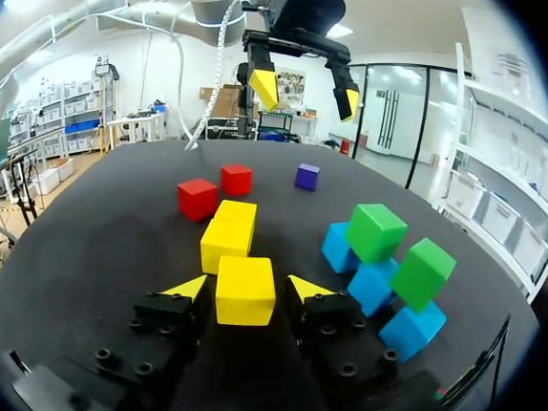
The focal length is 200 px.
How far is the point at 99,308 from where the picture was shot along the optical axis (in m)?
0.079

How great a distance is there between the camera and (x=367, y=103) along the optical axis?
12.165ft

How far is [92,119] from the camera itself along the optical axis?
246.9 cm

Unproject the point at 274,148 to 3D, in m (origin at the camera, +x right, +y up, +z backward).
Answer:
(0.003, 0.149, -0.518)

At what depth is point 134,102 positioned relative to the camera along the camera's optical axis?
2915 mm

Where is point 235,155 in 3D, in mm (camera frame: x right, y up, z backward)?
(-80, 106, -409)

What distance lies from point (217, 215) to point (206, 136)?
3631 millimetres

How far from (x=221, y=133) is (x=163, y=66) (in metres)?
1.940

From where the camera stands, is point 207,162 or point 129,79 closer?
point 207,162

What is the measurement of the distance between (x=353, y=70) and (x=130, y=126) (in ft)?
15.346

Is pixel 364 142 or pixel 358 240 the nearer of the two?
pixel 358 240

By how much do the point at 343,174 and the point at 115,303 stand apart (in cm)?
42.3

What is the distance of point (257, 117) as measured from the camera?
366.1 centimetres

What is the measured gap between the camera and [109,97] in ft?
8.362

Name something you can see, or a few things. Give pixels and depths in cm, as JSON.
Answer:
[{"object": "yellow cube", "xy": [245, 291], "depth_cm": 9.2}]

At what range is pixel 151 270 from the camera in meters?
0.122

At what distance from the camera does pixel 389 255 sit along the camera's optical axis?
0.406 ft

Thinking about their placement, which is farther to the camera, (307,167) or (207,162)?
(207,162)
